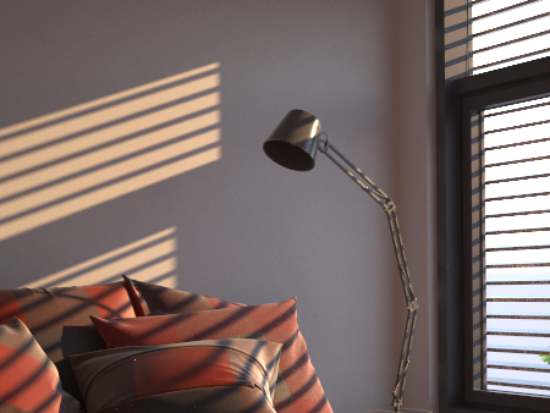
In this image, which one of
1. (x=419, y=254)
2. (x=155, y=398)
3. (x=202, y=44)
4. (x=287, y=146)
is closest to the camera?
(x=155, y=398)

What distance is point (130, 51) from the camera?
13.5 feet

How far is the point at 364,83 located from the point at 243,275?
3.32 feet

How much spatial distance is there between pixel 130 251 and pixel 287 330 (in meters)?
0.75

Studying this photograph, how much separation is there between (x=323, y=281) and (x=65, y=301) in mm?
1251

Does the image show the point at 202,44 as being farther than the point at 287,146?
Yes

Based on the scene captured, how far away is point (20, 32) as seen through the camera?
12.9 feet

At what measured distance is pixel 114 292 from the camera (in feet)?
12.3

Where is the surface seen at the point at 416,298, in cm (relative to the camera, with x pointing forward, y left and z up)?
(424, -56, -36)

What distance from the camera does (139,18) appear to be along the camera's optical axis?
4157 mm

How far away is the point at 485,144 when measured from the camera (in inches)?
178

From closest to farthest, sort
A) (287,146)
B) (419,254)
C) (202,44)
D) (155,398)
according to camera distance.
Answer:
(155,398)
(287,146)
(202,44)
(419,254)

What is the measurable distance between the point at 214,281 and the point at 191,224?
240mm

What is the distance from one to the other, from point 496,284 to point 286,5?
1422 millimetres

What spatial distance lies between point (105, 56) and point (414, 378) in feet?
6.01

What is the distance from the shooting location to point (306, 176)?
4485 mm

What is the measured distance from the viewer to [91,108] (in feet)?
13.2

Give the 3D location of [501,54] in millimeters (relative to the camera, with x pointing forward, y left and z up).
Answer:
(4456, -929, 621)

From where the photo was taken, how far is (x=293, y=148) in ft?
12.9

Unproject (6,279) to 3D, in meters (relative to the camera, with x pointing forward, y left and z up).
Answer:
(3.82, 0.92, -0.26)

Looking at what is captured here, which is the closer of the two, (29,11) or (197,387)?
(197,387)

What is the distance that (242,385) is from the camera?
3055 millimetres
